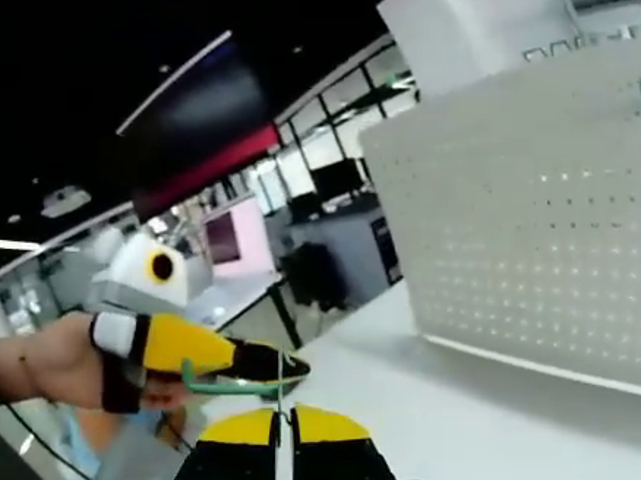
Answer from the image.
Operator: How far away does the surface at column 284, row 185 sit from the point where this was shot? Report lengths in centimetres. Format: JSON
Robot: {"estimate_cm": 590.4}
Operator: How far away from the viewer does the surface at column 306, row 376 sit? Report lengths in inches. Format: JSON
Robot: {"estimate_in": 21.1}
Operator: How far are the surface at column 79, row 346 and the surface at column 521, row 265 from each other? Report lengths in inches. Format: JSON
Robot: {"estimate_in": 17.9}
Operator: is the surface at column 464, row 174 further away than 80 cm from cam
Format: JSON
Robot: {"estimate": false}
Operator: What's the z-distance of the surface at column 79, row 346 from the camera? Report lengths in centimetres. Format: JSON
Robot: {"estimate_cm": 16.9}
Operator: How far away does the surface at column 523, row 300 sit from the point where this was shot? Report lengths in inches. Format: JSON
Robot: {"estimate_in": 13.1}
